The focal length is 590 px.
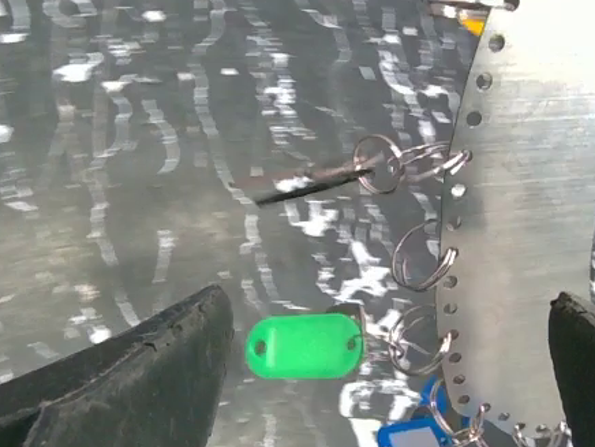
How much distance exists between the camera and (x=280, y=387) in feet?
1.107

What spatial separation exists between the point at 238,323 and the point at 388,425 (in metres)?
0.117

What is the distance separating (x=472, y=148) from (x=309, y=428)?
241 millimetres

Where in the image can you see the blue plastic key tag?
(416,444)

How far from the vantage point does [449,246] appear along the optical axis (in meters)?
0.158

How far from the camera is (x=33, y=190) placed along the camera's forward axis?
297 mm

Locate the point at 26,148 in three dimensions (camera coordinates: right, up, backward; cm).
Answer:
(-12.4, 3.5, -29.9)

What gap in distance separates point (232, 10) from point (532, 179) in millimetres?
262

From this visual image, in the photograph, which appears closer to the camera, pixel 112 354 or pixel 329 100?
pixel 112 354

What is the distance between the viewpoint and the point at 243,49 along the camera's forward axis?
0.363 m

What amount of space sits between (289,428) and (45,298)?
0.143m

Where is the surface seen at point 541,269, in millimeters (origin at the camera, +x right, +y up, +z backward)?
(71, -14, -164)

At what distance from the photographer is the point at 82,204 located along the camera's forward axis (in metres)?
0.306

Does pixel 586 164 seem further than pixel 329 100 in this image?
No

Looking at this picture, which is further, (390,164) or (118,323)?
(390,164)

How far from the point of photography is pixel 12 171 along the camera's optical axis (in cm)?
29.5

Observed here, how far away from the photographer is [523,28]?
0.135m

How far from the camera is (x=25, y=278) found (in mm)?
289
